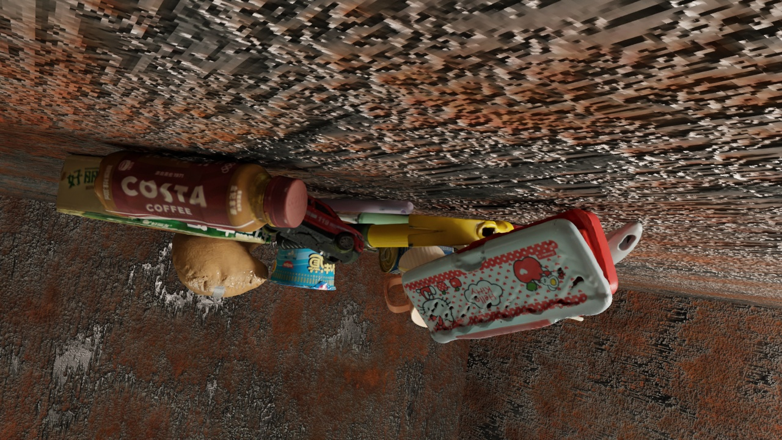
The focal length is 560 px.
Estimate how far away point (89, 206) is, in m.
0.63
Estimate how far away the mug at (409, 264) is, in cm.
87.5
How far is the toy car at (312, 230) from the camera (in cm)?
55.7
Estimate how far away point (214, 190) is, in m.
0.44
